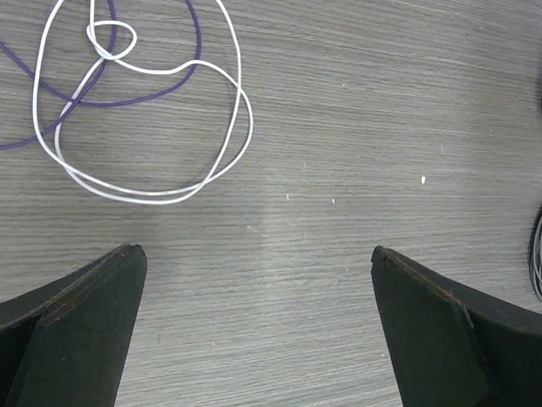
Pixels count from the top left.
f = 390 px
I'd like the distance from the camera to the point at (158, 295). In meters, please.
0.225 m.
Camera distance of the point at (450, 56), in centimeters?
30.2 cm.
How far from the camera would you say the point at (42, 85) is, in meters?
0.197 m.
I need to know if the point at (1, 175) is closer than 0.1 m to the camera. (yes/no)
No.
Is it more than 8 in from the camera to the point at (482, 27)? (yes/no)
Yes.
